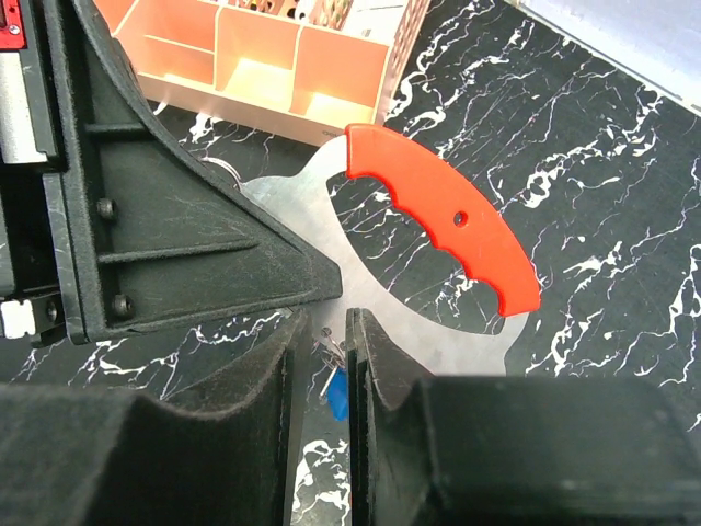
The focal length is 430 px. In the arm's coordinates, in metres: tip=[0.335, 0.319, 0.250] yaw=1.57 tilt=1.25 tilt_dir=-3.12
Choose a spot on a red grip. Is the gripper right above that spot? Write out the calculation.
Red grip: at (463, 225)
Where the gripper would land: (332, 327)
Gap right in the image ≈ 0.054 m
Gap up in the image ≈ 0.040 m
Image right, in the arm's axes = (cos(yaw), sin(yaw)) = (cos(1.57), sin(1.57)) = (0.001, 1.000)
Image up, in the arm's axes = (-sin(yaw), cos(yaw)) = (-1.000, 0.001)
Move = gap right × image right + gap up × image up = 0.054 × (0.001, 1.000) + 0.040 × (-1.000, 0.001) = (-0.040, 0.054) m
Goal = tip + move = (0.335, 0.319) + (-0.040, 0.054) = (0.295, 0.373) m
Length of the move = √((-0.040)² + 0.054²) = 0.067 m
Lined up (within 0.02 m)? 0.067 ≥ 0.02, so no
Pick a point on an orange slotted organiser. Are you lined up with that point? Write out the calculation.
Orange slotted organiser: at (237, 60)
Where the gripper would land: (332, 327)
Gap right in the image ≈ -0.114 m
Gap up in the image ≈ 0.320 m
Image right, in the arm's axes = (cos(yaw), sin(yaw)) = (cos(1.57), sin(1.57)) = (0.001, 1.000)
Image up, in the arm's axes = (-sin(yaw), cos(yaw)) = (-1.000, 0.001)
Move = gap right × image right + gap up × image up = -0.114 × (0.001, 1.000) + 0.320 × (-1.000, 0.001) = (-0.320, -0.114) m
Goal = tip + move = (0.335, 0.319) + (-0.320, -0.114) = (0.015, 0.205) m
Length of the move = √((-0.320)² + (-0.114)²) = 0.340 m
Lined up (within 0.02 m)? 0.340 ≥ 0.02, so no
